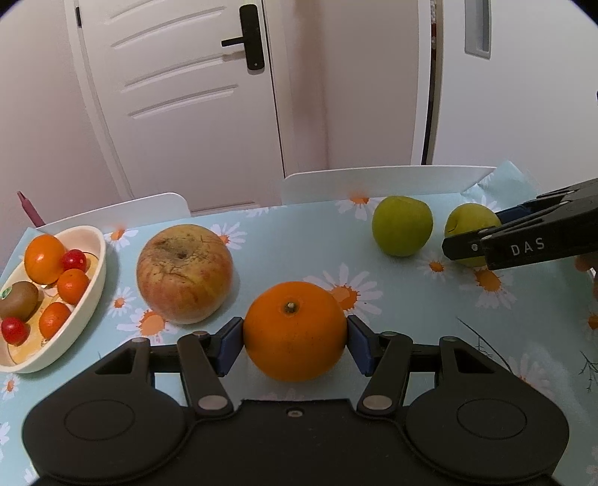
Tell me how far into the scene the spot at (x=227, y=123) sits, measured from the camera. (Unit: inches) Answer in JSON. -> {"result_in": 39.8}
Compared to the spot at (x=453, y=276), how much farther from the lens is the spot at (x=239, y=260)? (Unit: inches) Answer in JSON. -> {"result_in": 1.4}
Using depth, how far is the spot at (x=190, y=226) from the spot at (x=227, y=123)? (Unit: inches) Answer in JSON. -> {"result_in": 39.0}
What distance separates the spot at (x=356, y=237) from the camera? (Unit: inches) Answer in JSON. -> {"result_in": 9.9}
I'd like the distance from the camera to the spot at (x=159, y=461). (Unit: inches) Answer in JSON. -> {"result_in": 1.5}
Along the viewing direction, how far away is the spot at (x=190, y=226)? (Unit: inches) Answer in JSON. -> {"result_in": 7.6}
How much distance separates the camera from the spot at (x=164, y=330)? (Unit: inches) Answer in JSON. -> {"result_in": 7.8}
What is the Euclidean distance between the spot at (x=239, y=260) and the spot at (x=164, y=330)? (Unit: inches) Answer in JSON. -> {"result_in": 3.5}
